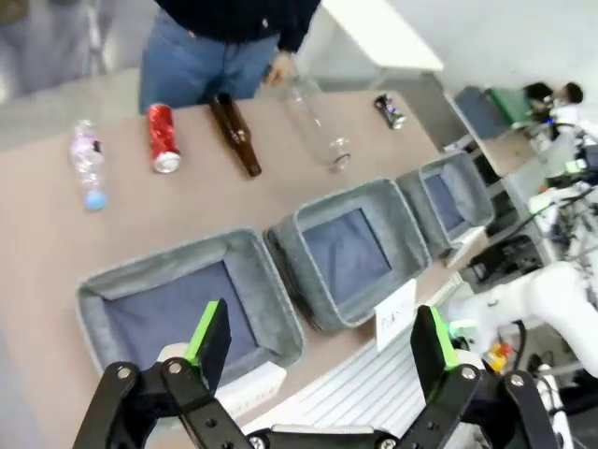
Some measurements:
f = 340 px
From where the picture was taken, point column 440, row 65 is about 145.3 centimeters away.
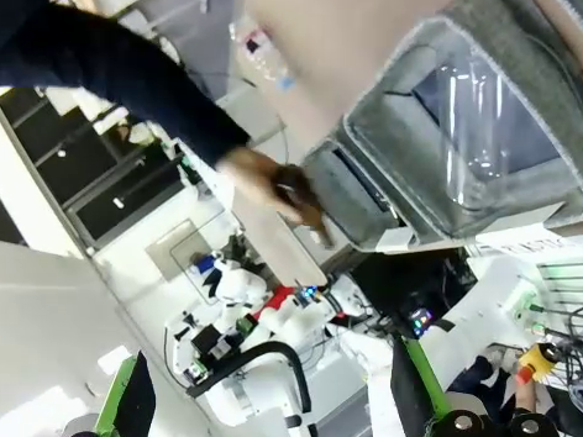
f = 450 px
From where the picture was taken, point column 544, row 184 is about 45.6 centimeters away.
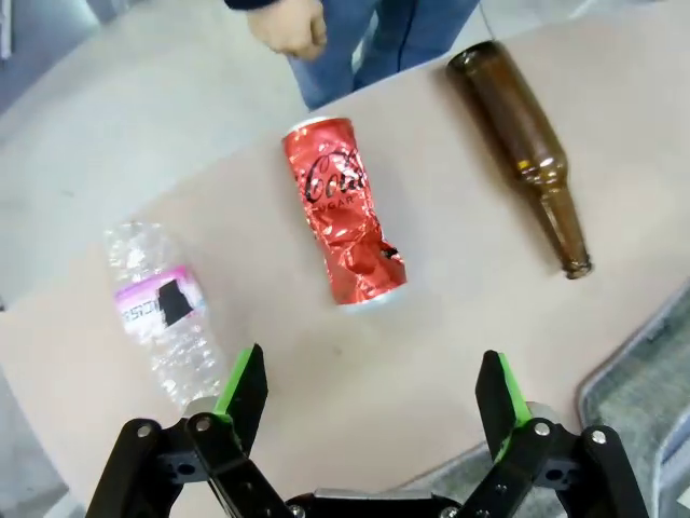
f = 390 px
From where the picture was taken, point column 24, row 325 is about 26.9 centimeters away.
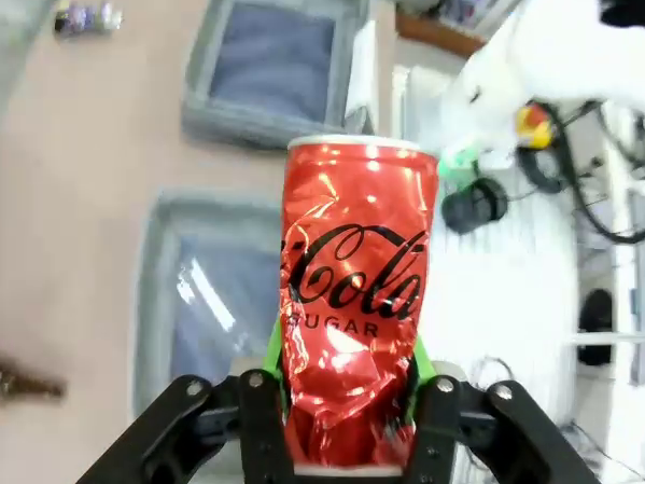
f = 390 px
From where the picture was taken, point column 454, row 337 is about 66.6 centimeters away.
